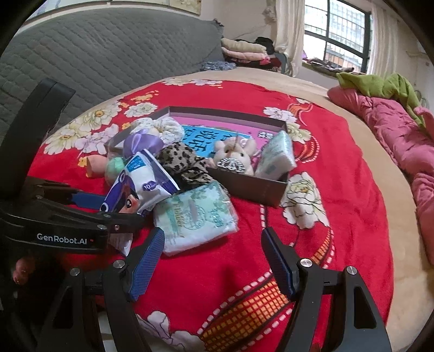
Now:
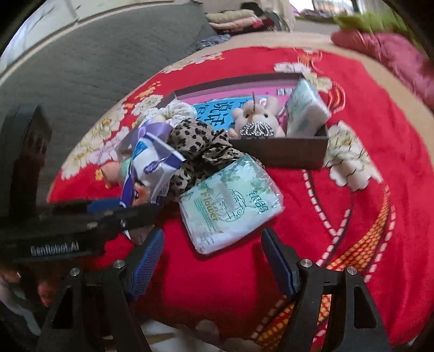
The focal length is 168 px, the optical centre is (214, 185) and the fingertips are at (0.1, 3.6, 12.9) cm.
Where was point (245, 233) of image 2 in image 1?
[202, 241]
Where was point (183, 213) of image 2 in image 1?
[155, 217]
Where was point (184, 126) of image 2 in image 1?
[174, 147]
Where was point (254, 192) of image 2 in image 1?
[215, 210]
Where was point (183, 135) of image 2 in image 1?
[172, 154]
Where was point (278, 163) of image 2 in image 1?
[242, 196]
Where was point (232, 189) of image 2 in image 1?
[198, 205]
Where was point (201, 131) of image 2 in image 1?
[186, 154]
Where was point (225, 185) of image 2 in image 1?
[193, 201]
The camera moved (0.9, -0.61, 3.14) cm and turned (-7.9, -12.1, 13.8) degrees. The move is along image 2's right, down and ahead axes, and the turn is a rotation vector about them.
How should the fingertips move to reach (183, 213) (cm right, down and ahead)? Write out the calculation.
Same point in image 1: (155, 217)
Lens distortion: too large to triangulate
Estimated depth ≈ 14.0 cm
Right of the camera = (x − centre x) × depth ÷ focal length = (183 − 214) × 14.0 ÷ 168 = -2.6 cm
Down from the camera = (y − centre y) × depth ÷ focal length = (213 − 185) × 14.0 ÷ 168 = 2.3 cm
Offset = (right, down, depth) − fingertips = (-2.6, 2.3, 14.0) − (0.1, 3.6, 12.9) = (-2.7, -1.3, 1.1) cm
If I closed now, would that point be between the fingertips? maybe
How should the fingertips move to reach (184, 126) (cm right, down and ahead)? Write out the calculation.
Same point in image 1: (174, 147)
Lens distortion: small
With the camera's turn undone = (174, 147) rotated by (7.9, 12.1, -13.8) degrees = (198, 130)
Disparity in x = 198 − 184 = 14 px
Pixels from centre = 198 − 214 = -16 px
Depth = (focal length × move right − pixels from centre × move ahead) ÷ disparity = (168 × 0.9 − (-16) × 3.14) ÷ 14 = (151.2 − (-50.24)) ÷ 14 = 201.44 ÷ 14 = 14.4 cm
Right of the camera ≈ -2.7 cm
Down from the camera ≈ -5.4 cm
Offset = (right, down, depth) − fingertips = (-2.7, -5.4, 14.4) − (0.1, 3.6, 12.9) = (-2.8, -9.0, 1.5) cm
If I closed now, would that point be between the fingertips? no
